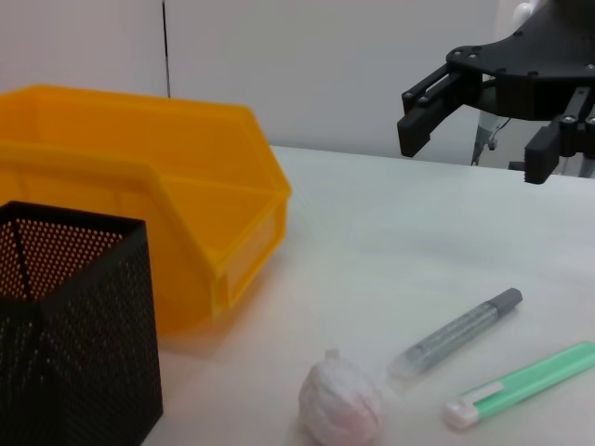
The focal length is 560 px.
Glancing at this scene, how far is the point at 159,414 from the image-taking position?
292 mm

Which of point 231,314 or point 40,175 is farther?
point 231,314

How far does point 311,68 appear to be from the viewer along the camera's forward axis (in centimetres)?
70.9

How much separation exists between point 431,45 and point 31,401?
595 millimetres

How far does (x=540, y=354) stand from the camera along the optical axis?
35.0cm

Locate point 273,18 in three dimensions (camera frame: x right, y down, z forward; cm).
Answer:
(-2.1, -25.4, 69.6)

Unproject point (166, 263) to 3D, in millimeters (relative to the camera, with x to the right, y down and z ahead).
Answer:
(-69, 21, 317)

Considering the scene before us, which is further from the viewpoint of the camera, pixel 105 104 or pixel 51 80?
pixel 51 80

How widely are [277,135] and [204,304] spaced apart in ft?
1.520

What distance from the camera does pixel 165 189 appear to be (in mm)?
295

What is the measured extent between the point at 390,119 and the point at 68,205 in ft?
1.568

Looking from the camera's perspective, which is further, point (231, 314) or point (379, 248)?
point (379, 248)

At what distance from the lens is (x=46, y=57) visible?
53.0cm

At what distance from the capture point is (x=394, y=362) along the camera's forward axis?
1.106 feet

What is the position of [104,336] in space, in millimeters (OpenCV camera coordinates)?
(-75, 45, 230)

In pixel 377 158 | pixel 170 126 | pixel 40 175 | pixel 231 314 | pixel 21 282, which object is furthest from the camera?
pixel 377 158

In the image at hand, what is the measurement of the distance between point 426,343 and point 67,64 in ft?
1.434

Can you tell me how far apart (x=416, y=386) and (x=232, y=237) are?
18.6 centimetres

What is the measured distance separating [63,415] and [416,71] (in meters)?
0.586

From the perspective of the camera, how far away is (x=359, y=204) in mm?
562

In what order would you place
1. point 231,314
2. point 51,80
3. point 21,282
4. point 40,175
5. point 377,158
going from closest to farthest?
1. point 21,282
2. point 40,175
3. point 231,314
4. point 51,80
5. point 377,158

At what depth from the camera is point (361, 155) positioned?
0.707m

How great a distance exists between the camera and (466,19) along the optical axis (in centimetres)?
65.0
